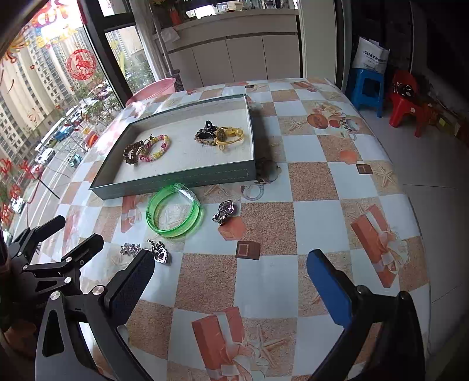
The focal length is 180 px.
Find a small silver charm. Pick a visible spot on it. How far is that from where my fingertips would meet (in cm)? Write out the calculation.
Where the fingertips would meet: pixel (231, 249), depth ≈ 12.9 cm
Small silver charm: pixel (227, 207), depth ≈ 21.7 cm
Ahead = object depth - fingertip depth = 21.7 - 12.9 = 8.8 cm
Right of the fingertips ≈ -0.4 cm
Down from the fingertips ≈ -2.8 cm
Total distance = √(ahead² + right² + down²) = √(8.8² + (-0.4)² + (-2.8)²) = 9.2 cm
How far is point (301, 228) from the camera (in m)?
0.188
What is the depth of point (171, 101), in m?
0.467
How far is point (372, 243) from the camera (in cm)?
15.4
